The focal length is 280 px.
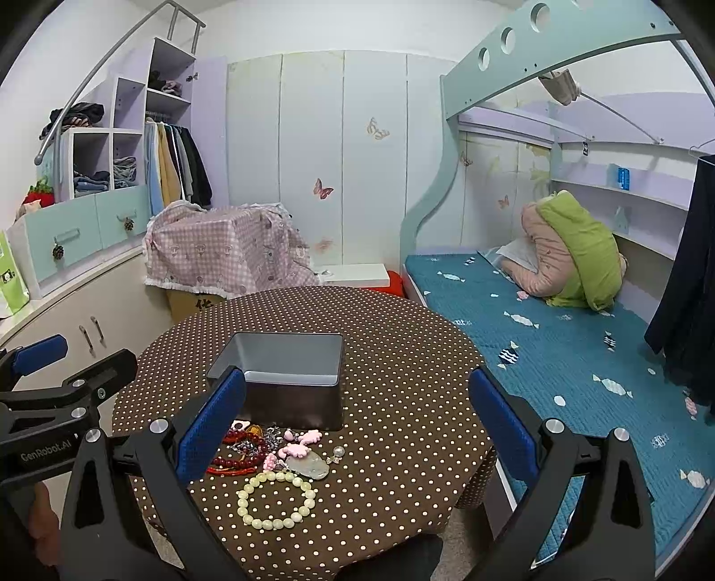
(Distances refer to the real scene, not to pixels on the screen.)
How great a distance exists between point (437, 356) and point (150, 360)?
464 millimetres

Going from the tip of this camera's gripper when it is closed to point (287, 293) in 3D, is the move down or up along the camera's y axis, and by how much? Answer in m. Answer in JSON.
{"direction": "up", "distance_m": 0.030}

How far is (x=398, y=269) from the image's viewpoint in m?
1.811

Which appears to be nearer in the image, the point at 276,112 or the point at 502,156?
the point at 276,112

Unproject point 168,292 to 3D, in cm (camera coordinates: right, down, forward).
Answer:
(-88.5, 1.0, 108.1)

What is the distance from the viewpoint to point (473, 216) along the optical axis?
1.661 metres

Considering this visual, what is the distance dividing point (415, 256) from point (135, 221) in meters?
1.604

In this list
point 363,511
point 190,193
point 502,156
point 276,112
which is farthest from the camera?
point 502,156

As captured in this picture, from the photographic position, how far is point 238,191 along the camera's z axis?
5.114ft

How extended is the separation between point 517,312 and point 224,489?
1191 mm

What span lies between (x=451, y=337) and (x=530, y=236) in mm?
1192

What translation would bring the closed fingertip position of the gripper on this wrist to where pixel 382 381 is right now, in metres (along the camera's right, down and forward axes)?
(0.031, 0.079, 0.209)

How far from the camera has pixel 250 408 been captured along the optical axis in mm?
256

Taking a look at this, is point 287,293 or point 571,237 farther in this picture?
point 571,237

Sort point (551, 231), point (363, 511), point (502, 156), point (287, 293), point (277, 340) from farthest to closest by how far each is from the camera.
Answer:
point (502, 156)
point (551, 231)
point (287, 293)
point (277, 340)
point (363, 511)

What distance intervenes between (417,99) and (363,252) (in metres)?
1.058

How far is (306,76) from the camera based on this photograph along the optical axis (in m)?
1.296

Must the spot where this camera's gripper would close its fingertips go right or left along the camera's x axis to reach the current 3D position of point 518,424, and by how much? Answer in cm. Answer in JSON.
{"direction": "right", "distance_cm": 4.9}

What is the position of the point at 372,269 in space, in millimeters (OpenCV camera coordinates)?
(97, -132, 1686)

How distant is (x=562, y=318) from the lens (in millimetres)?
964

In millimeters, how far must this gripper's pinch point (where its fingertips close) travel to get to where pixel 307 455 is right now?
160

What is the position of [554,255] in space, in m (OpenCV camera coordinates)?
(0.920, -0.163, 1.038)

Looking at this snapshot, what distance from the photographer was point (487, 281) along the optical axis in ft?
4.441

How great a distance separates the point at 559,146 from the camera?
1.382m

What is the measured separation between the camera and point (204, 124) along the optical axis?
1294 millimetres

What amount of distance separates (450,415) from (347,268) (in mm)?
1481

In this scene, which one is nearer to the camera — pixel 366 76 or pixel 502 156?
pixel 366 76
